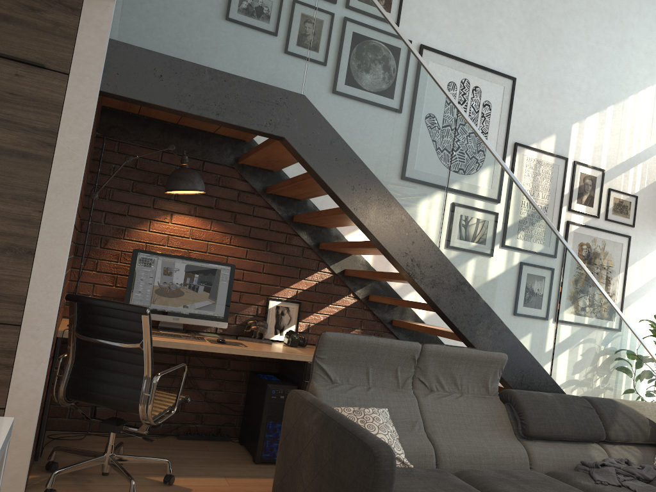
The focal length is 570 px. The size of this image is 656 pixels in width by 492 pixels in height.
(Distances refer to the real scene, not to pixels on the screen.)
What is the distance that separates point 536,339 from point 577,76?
3059 mm

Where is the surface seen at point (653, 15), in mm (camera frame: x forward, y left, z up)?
(6037, -3462, 2454)

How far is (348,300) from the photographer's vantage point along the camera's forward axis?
4.62 metres

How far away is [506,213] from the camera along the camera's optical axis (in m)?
3.80

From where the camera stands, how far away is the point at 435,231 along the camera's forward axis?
11.8ft

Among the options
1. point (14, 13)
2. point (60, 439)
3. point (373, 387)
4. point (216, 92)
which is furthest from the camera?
point (60, 439)

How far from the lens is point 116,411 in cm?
394

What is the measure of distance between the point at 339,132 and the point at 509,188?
1.28 m

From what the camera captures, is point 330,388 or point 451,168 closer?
point 330,388

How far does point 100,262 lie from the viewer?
12.8ft

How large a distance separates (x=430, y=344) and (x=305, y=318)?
137 centimetres

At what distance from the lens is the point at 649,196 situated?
5.99 metres

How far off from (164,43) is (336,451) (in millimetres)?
2188

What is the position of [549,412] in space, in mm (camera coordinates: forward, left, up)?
(3473, -1353, -1016)

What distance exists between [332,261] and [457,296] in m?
1.26

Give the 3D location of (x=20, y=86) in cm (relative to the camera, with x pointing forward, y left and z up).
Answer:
(251, 136, 71)

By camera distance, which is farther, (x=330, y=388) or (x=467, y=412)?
(x=467, y=412)

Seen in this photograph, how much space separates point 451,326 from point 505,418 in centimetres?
63

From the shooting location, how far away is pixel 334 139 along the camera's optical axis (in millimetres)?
3271

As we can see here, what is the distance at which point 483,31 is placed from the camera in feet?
17.0

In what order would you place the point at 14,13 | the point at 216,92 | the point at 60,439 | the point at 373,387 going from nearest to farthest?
1. the point at 14,13
2. the point at 216,92
3. the point at 373,387
4. the point at 60,439

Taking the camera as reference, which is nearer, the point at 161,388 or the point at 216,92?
the point at 216,92

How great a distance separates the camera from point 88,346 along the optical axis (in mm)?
2942
